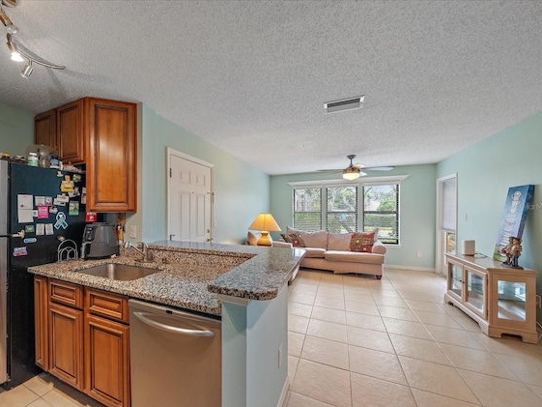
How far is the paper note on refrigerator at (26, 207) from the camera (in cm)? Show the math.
Opposite edges: (25, 194), (25, 223)
Actual span ≈ 22.2 cm
Span in the image = 223 − 194 = 29 px
Focal length ≈ 230 px
Distance from the camera = focal length × actual span ÷ span in the image = 230 × 22.2 ÷ 29 = 176.1 cm
